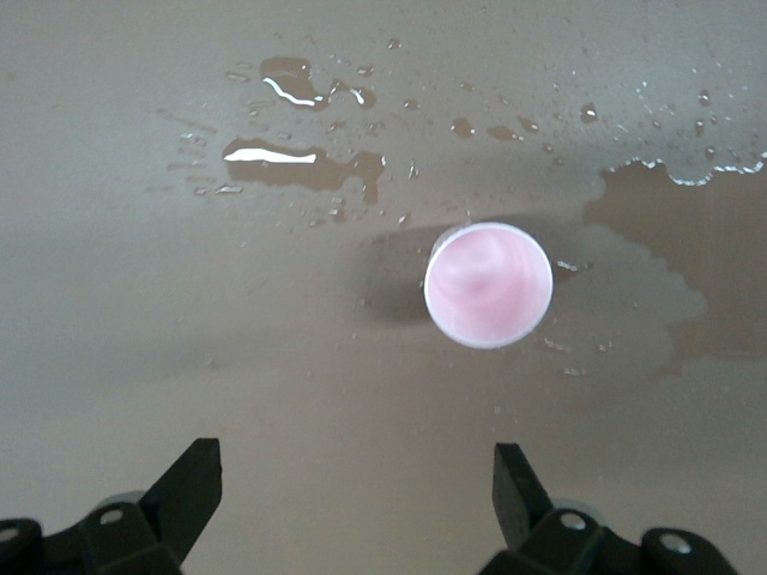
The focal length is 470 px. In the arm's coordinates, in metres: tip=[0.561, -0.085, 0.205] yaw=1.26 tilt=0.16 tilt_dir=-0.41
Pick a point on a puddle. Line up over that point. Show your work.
Puddle: pixel (254, 161)
Where the gripper would land: (378, 306)
Gap right in the picture ≈ -0.089 m
Gap up in the picture ≈ 0.113 m
Picture right, in the arm's axes = (cos(yaw), sin(yaw)) = (cos(1.26), sin(1.26)) = (0.306, 0.952)
Picture up, in the arm's axes = (-sin(yaw), cos(yaw)) = (-0.952, 0.306)
Move = gap right * picture right + gap up * picture up = -0.089 * (0.306, 0.952) + 0.113 * (-0.952, 0.306) = (-0.135, -0.050) m
Goal = tip + move = (0.561, -0.085) + (-0.135, -0.050) = (0.426, -0.135) m
Length of the move = sqrt((-0.135)^2 + (-0.050)^2) = 0.144 m
Lined up already (within 0.02 m)? 0.144 >= 0.02, so no
